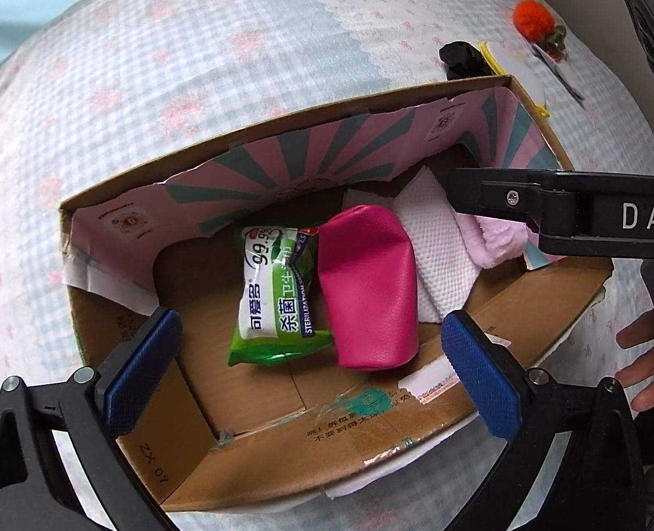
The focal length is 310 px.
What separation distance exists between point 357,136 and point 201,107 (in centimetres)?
16.8

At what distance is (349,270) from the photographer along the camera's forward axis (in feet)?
0.62

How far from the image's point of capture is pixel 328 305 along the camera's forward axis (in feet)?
0.62

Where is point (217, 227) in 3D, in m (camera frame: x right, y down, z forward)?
(-0.080, -0.026, 0.214)

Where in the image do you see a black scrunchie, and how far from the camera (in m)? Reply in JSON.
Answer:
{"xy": [460, 58], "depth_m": 0.244}

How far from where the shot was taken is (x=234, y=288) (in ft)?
0.72

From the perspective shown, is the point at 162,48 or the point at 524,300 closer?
the point at 524,300

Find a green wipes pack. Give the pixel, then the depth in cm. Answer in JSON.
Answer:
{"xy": [275, 297], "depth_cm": 17.7}

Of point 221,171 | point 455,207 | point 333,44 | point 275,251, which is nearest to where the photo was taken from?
point 455,207

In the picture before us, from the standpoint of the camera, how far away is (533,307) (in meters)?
0.18

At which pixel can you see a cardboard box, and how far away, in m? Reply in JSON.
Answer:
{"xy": [387, 435], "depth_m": 0.133}

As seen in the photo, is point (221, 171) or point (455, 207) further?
point (221, 171)

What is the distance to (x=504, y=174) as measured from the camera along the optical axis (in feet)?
0.31

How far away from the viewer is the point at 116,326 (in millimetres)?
144

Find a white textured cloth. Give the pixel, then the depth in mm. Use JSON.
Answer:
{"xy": [438, 242], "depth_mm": 229}

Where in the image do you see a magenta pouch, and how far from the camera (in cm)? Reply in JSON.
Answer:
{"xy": [370, 287], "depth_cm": 17.7}

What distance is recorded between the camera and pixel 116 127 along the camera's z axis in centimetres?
23.3

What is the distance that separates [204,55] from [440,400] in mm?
365

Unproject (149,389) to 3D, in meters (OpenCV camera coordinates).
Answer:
(-0.058, 0.044, 0.084)

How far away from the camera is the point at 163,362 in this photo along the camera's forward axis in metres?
0.10

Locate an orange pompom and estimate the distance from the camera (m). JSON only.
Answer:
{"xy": [532, 18], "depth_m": 0.266}

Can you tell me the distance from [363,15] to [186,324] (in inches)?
15.04

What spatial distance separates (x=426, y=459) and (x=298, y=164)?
253 millimetres
